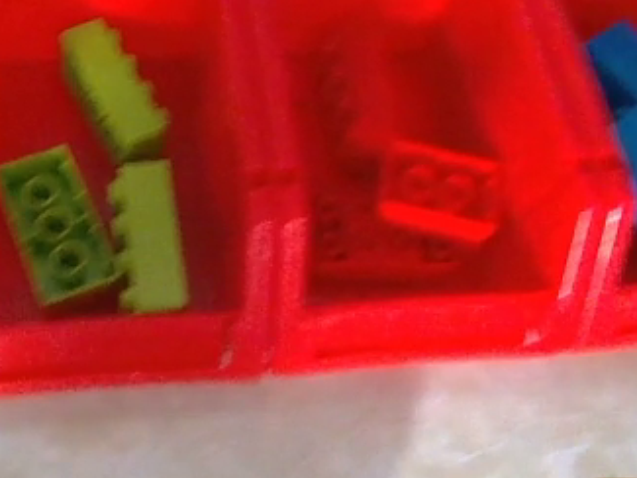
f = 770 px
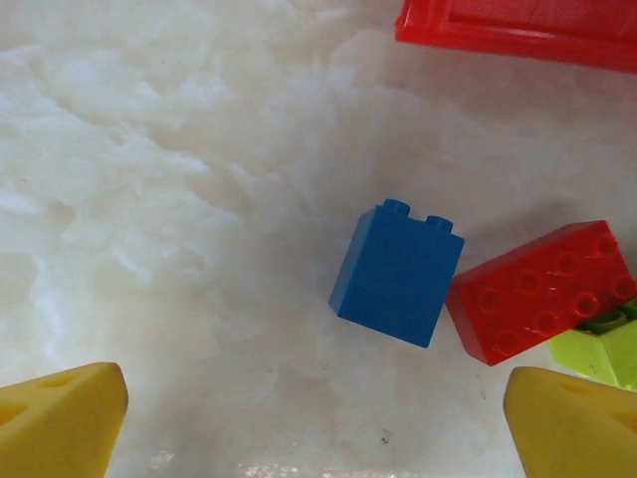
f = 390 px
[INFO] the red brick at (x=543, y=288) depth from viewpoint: 5.6 inches
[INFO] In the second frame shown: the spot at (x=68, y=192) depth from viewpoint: 6.0 inches
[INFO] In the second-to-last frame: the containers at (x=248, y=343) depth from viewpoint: 11.0 inches
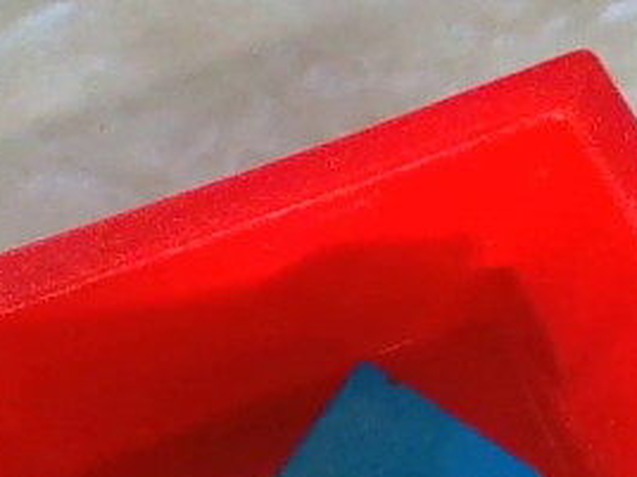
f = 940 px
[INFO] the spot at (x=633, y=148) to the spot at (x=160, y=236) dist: 2.7 inches
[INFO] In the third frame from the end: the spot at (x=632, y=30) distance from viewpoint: 15.7 inches
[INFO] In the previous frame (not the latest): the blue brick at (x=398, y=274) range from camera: 5.0 inches
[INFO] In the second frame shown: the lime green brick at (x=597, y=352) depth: 5.3 inches
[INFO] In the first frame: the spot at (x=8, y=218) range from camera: 12.2 inches
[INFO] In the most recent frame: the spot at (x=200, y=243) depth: 5.3 inches
